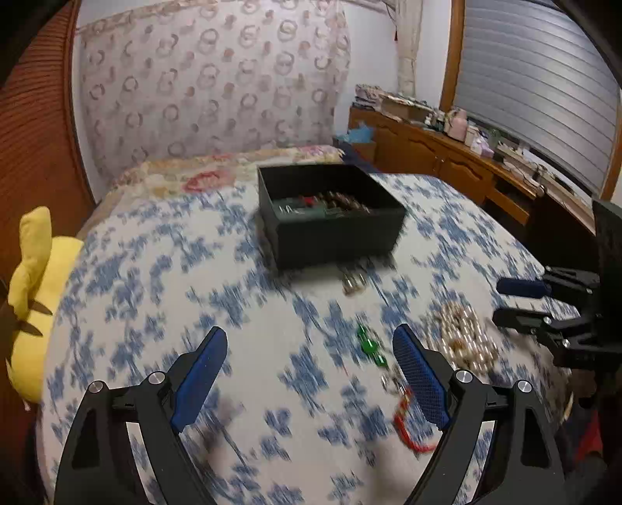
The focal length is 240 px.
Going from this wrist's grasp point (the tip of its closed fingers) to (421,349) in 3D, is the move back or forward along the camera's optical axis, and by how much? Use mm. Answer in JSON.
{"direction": "back", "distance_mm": 41}

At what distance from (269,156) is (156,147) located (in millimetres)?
1130

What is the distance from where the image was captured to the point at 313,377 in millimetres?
151

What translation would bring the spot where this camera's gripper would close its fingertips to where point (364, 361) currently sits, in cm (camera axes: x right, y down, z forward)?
(3.9, 3.6, 3.1)

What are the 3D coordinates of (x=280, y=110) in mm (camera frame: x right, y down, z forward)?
(-263, -1318, 1730)

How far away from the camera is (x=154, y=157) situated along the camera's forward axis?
5.024ft

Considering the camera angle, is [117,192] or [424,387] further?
[117,192]

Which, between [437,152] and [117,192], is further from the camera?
[437,152]

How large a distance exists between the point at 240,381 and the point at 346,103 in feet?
7.92

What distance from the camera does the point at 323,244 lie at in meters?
0.21

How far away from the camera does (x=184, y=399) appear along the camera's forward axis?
0.06 meters

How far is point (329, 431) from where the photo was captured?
0.12m

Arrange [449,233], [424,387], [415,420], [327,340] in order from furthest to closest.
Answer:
[449,233], [327,340], [415,420], [424,387]

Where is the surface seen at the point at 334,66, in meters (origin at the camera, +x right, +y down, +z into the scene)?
(0.203, -1.729, 1.546)

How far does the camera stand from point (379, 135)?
171.3cm

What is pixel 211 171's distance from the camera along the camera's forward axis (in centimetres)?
105.7

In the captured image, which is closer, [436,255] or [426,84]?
[436,255]

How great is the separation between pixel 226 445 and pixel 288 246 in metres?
0.16

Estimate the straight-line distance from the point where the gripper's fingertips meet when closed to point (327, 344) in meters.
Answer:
0.05

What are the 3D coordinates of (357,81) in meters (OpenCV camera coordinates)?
(0.443, -1.742, 1.752)

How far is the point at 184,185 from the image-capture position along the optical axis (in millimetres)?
939

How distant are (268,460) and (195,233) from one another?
23.9 centimetres

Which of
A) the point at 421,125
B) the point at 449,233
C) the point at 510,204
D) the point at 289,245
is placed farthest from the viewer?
the point at 421,125

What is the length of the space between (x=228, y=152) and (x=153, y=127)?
2.358 feet

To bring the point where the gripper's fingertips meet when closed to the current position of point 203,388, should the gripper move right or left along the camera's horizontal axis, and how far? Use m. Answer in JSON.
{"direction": "left", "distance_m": 0.043}

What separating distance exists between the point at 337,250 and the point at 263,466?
7.34 inches

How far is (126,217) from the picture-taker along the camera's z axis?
272 mm
